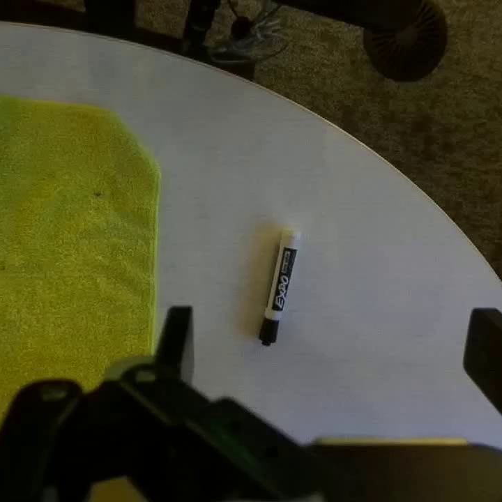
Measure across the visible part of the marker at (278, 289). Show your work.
Real span ≈ 12.1 cm
Endpoints: (266, 345), (292, 230)
Span in pixels = √((292 − 266)² + (345 − 230)²) = 118 px
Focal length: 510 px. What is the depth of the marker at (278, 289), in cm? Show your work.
Distance = focal length × real span / span in pixels = 510 × 12.1 / 118 = 52.3 cm
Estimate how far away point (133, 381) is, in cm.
11.0
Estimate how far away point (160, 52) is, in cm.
46.7
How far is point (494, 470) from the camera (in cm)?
8.8
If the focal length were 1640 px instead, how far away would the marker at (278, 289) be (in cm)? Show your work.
Distance = focal length × real span / span in pixels = 1640 × 12.1 / 118 = 168.2 cm
